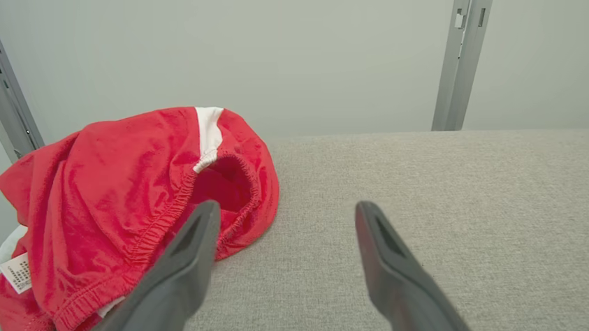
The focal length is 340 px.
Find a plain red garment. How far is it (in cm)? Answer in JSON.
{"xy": [104, 191], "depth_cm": 27.2}
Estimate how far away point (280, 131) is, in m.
0.83
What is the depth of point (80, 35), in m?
0.72
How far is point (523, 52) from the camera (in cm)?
70.7
